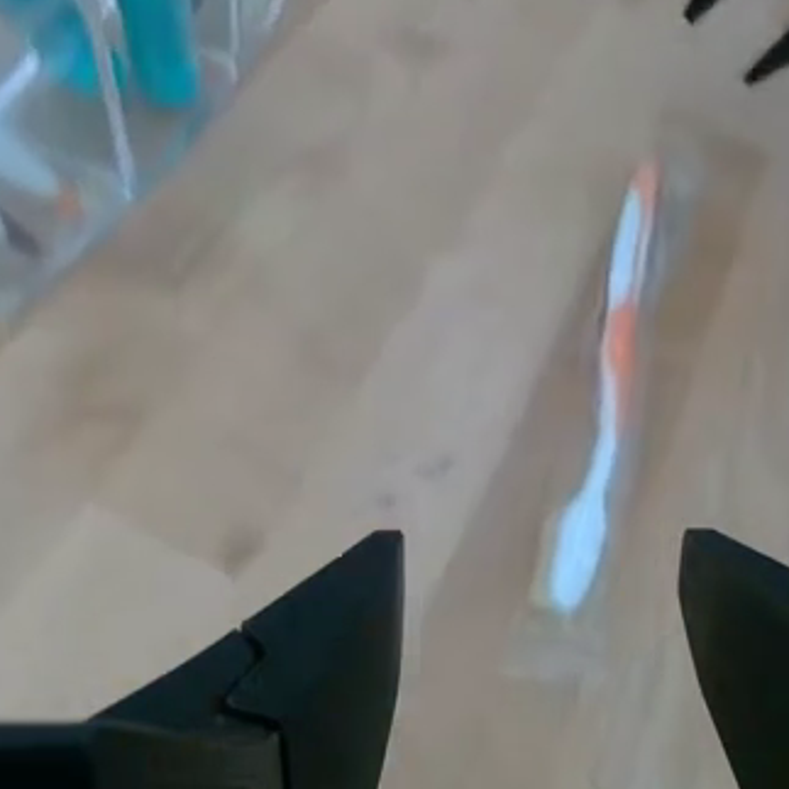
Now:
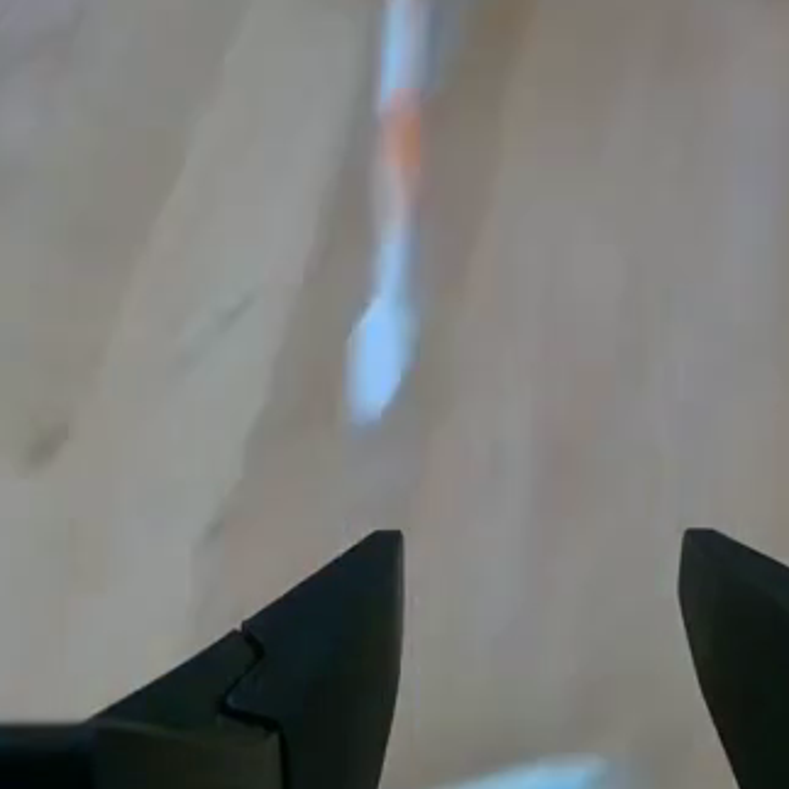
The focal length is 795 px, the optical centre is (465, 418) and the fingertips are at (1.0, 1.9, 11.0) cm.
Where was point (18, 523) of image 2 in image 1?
[199, 619]
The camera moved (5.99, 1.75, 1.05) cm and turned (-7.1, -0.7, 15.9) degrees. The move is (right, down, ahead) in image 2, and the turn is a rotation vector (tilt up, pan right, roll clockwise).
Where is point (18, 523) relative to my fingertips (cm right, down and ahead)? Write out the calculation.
In image 1: (199, 619)
Lens distortion: small
Corrected for the turn = (199, 619) rotated by (7.1, 0.7, -15.9) degrees = (267, 579)
Disparity in x = 267 − 18 = 249 px
Pixels from centre = 267 − 465 = -198 px
Depth = (focal length × move right − pixels from centre × move ahead) ÷ disparity = (795 × 5.99 − (-198) × 1.05) ÷ 249 = (4762.05 − (-207.9)) ÷ 249 = 4969.95 ÷ 249 = 20.0 cm
Right of the camera ≈ -11.4 cm
Down from the camera ≈ 2.7 cm
From the fingertips = (right, down, depth) − fingertips = (-11.4, 2.7, 20.0) − (1.0, 1.9, 11.0) = (-12.4, 0.8, 9.0) cm
Between the fingers? no
